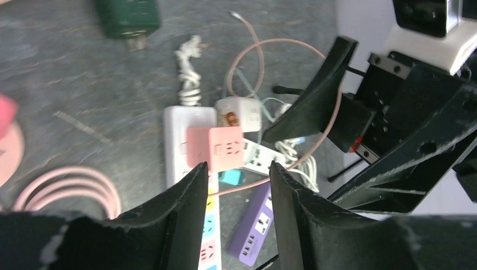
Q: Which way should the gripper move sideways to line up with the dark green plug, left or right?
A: left
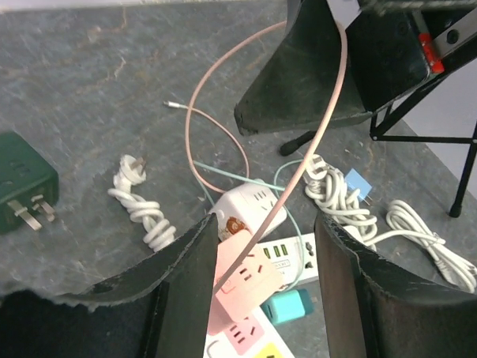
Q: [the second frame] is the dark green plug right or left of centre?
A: left
